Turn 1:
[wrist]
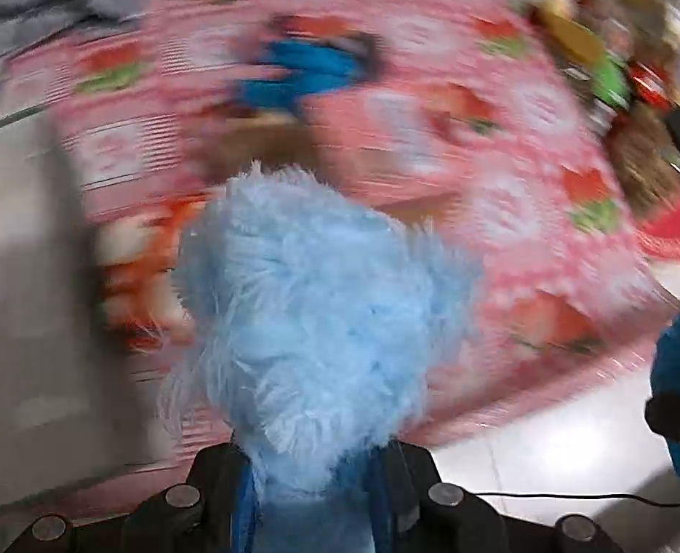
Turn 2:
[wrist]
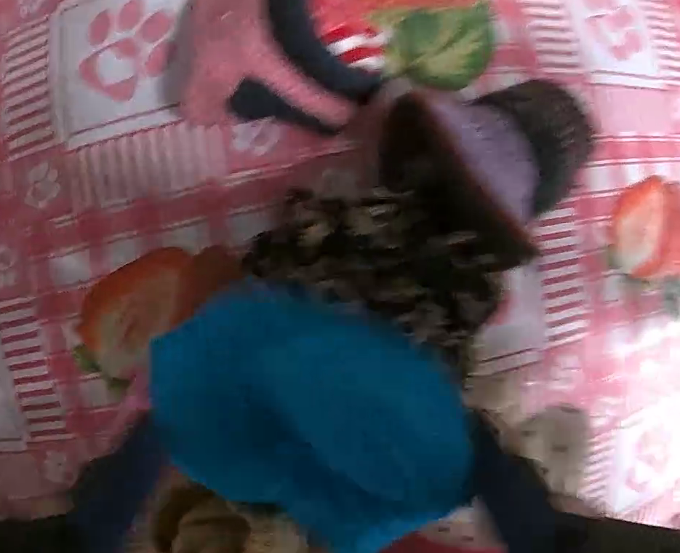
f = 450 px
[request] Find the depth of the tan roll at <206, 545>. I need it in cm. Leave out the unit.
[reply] 11.6
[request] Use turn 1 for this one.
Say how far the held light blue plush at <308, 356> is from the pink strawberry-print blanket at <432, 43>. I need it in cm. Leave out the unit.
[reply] 52.4
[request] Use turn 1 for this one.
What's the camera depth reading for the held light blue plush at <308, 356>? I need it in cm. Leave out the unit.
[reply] 8.4
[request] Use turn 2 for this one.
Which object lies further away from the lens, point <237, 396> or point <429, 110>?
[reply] point <429, 110>
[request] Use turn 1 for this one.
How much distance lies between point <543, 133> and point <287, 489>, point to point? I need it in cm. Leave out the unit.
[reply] 49.7
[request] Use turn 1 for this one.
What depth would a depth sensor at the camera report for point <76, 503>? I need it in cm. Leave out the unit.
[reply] 22.5
